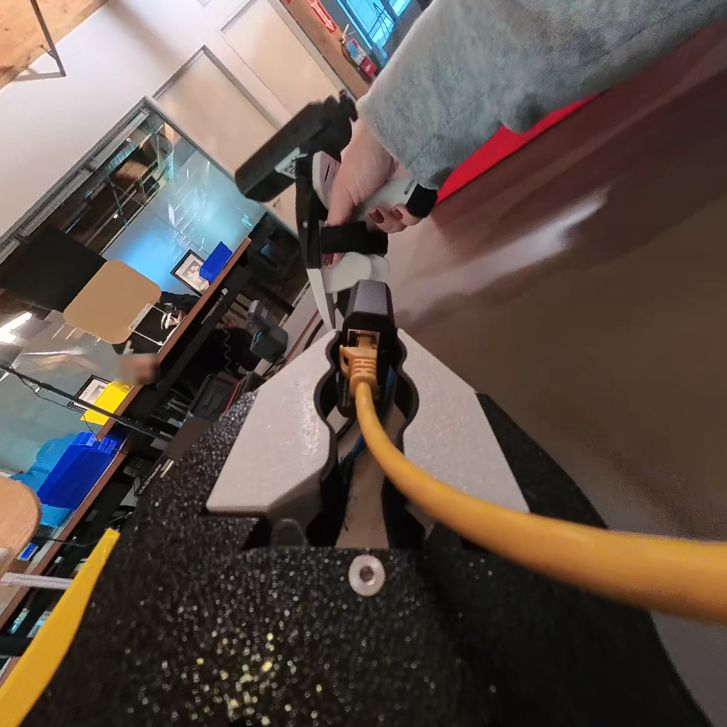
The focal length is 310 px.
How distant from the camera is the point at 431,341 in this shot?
25.2 centimetres

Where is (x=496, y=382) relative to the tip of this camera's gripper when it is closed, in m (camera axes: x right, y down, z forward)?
(0.080, 0.027, 0.031)

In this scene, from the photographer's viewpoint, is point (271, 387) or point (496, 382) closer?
point (271, 387)

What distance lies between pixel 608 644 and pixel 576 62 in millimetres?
247

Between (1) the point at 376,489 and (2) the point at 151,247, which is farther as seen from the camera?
(2) the point at 151,247

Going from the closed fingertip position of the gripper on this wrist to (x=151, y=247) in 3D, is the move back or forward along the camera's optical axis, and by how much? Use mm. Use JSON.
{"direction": "forward", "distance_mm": 3155}

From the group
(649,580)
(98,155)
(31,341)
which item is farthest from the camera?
(98,155)

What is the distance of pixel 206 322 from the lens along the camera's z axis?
1582mm

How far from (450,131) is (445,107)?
0.01 meters

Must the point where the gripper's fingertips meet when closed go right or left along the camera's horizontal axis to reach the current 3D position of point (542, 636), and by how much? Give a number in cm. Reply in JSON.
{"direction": "right", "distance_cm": 2.5}

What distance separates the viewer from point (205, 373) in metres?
1.75

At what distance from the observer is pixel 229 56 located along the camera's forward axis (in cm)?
352.5

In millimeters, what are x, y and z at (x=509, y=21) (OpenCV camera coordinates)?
(78, -181, 162)

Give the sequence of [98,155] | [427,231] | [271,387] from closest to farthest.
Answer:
[271,387], [427,231], [98,155]

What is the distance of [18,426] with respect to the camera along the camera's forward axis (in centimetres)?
286.6

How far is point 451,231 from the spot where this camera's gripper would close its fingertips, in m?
0.25

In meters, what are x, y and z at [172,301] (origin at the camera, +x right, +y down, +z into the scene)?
(-1.381, -0.446, 2.209)

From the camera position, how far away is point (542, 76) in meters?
0.17

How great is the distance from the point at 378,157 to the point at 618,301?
0.626ft

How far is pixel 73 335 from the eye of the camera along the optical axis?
3071 mm

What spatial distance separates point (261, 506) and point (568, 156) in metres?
0.34

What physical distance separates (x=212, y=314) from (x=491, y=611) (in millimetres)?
1773

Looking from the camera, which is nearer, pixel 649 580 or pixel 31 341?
pixel 649 580

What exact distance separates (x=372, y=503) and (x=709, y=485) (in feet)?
0.52

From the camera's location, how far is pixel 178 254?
11.227 feet

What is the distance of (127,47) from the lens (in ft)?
10.01

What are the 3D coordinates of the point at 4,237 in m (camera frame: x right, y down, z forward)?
(-3.149, -1.109, 2.678)
